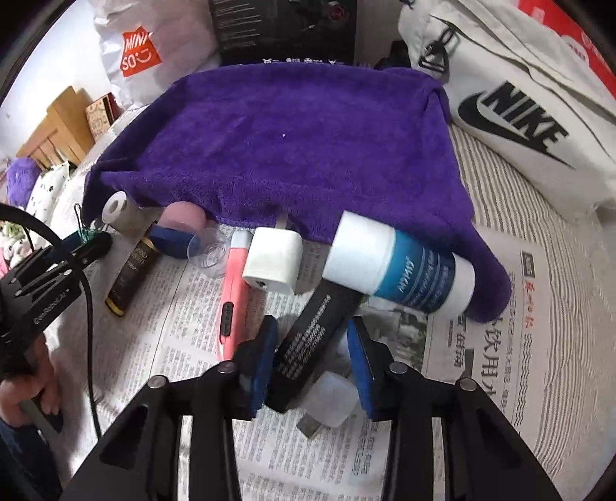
For a two-finger grasp, how wide is the bottle located at column 373, row 258, in centimetres?

3.0cm

depth from camera for the bottle located at column 373, row 258
Answer in centimetres.

9.9cm

